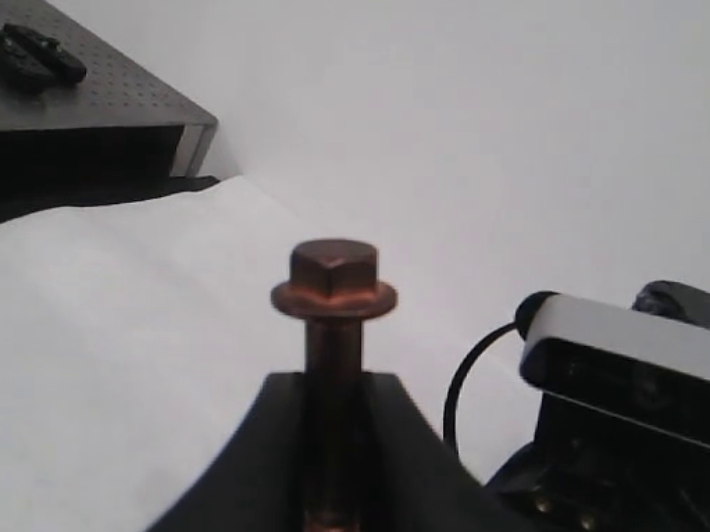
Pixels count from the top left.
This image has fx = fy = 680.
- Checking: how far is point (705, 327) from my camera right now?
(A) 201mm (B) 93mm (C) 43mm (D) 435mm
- (A) 201mm
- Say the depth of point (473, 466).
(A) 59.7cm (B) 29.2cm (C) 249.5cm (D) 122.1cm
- (A) 59.7cm
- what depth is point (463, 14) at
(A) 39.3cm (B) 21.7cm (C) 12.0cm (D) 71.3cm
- (D) 71.3cm
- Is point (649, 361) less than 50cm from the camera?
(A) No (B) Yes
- (B) Yes
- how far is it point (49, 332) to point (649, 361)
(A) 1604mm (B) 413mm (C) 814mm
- (B) 413mm
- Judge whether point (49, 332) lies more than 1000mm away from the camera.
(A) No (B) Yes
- (A) No
